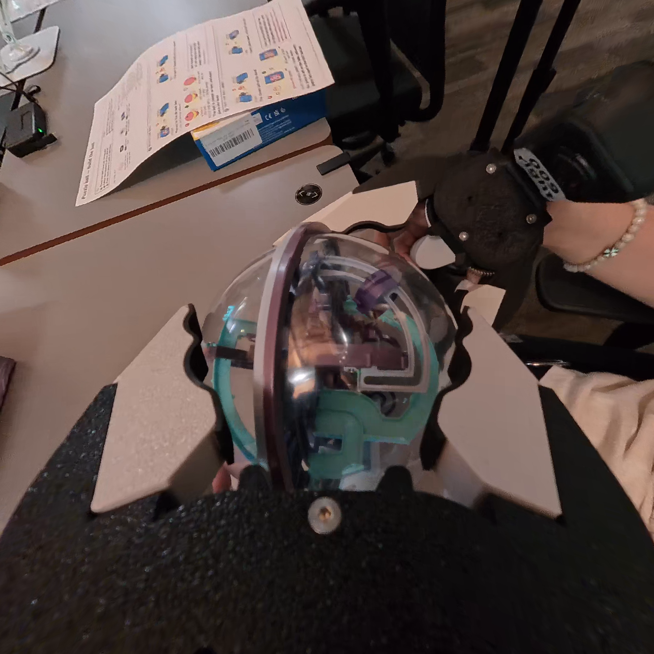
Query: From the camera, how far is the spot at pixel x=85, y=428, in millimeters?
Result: about 69 mm
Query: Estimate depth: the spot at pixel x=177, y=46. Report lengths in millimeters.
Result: about 461 mm
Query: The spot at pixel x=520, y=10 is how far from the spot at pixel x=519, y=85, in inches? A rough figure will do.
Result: about 59 in
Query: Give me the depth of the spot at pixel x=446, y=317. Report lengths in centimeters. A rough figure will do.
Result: about 14 cm
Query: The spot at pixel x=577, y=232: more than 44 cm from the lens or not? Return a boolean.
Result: false
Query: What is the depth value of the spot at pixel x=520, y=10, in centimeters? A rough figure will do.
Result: about 36 cm
